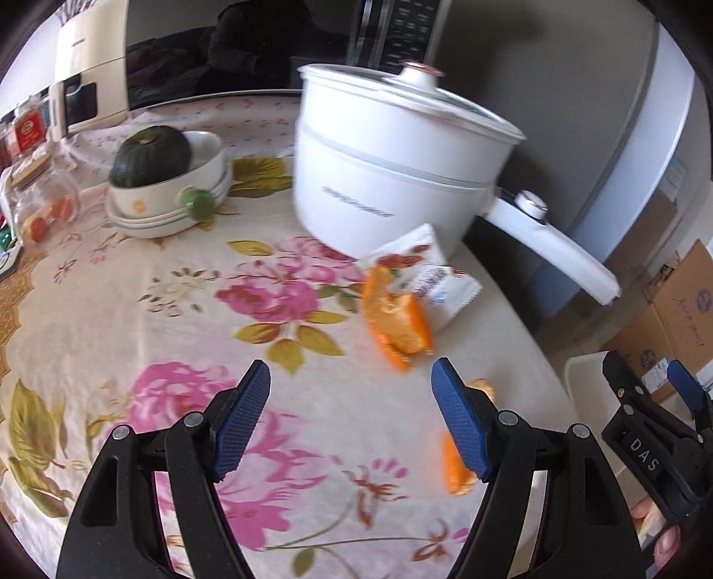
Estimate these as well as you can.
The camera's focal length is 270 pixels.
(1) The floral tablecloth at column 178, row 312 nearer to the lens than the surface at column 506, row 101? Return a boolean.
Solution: True
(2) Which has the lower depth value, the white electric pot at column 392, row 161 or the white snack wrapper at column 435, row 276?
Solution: The white electric pot
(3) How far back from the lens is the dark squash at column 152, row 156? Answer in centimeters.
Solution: 20.5 cm
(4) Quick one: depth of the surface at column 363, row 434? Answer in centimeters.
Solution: 18.0 cm
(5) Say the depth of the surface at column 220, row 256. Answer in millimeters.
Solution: 259 mm
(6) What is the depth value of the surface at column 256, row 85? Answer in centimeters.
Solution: 29.0 cm
